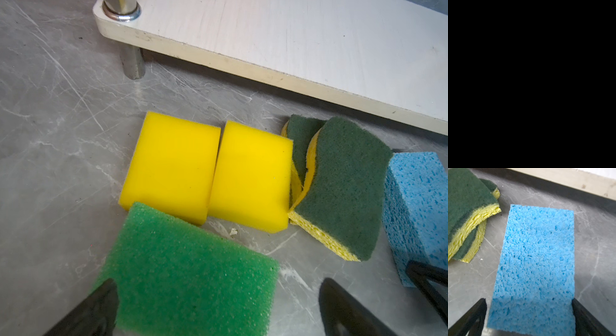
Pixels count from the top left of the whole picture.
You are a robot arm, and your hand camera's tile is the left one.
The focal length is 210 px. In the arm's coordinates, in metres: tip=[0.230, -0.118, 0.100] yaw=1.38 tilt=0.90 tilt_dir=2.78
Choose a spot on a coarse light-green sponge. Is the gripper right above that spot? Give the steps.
Coarse light-green sponge: pixel (190, 280)
Going straight down, the gripper lands at: (202, 286)
Offset right in the picture ≈ -0.008 m
Offset up in the picture ≈ 0.004 m
Picture right, in the arm's axes = (cos(yaw), sin(yaw)) = (cos(1.38), sin(1.38)) = (0.190, 0.982)
Picture up, in the arm's axes = (-sin(yaw), cos(yaw)) = (-0.982, 0.190)
Move = offset right × picture right + offset up × picture up = -0.008 × (0.190, 0.982) + 0.004 × (-0.982, 0.190) = (-0.005, -0.007) m
Target = tip + move = (0.230, -0.118) + (-0.005, -0.007) = (0.225, -0.125) m
Length of the move = √((-0.005)² + (-0.007)²) = 0.009 m
Lined up (within 0.02 m)? 0.009 < 0.02, so yes
